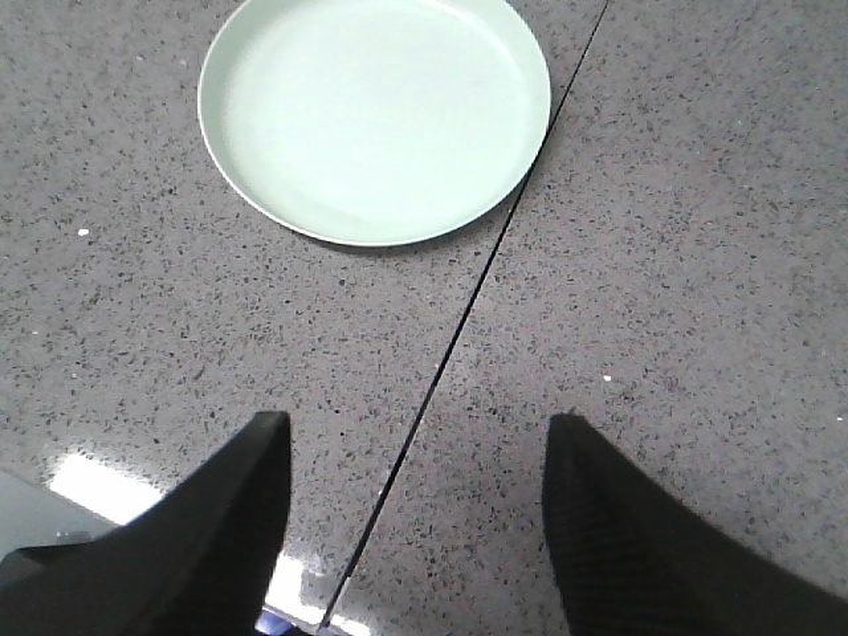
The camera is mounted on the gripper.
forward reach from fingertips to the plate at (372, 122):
27 centimeters.
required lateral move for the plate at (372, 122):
Left.
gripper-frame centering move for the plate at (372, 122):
Left 2 centimeters / up 3 centimeters.
